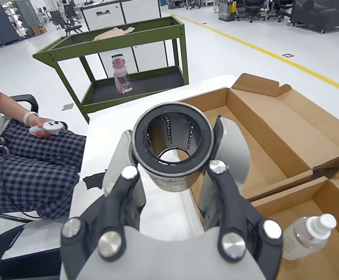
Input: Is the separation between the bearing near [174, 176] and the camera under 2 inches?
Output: no
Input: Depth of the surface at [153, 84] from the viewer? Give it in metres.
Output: ~1.094 metres
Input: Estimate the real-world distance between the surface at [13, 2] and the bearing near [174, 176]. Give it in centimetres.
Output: ~604.1 centimetres
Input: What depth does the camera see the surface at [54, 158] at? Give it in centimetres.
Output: ~66.1 centimetres
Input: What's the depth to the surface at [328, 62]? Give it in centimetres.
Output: ~171.5 centimetres
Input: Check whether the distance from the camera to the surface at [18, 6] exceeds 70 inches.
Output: yes
